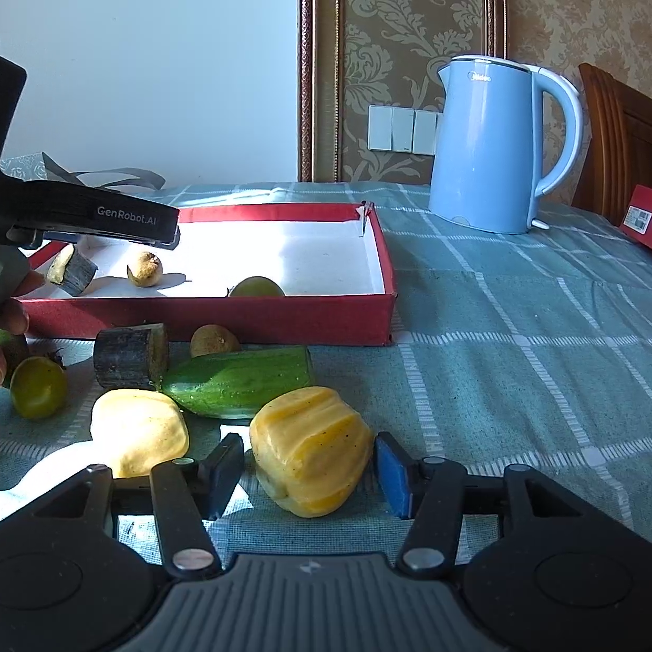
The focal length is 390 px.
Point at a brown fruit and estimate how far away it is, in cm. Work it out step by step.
Pixel: (214, 342)
Opposite edges: (190, 342), (235, 336)
Apparent span = sqrt((235 - 190)^2 + (342 - 336)^2) = 45 px
Real span: about 2.4 cm
Depth = focal length * real span / apparent span = 390 * 2.4 / 45 = 20.8 cm
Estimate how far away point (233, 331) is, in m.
0.229
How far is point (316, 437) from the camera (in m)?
0.126
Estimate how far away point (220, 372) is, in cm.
17.5
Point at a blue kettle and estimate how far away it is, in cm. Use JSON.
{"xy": [497, 147], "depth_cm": 40.2}
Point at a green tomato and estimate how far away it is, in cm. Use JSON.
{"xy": [38, 387], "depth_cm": 16.8}
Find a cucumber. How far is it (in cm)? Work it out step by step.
Pixel: (237, 381)
Opposite edges: (233, 352), (241, 419)
Apparent span = sqrt((241 - 233)^2 + (419 - 352)^2) = 67 px
Real span: about 3.1 cm
Depth = focal length * real span / apparent span = 390 * 3.1 / 67 = 18.0 cm
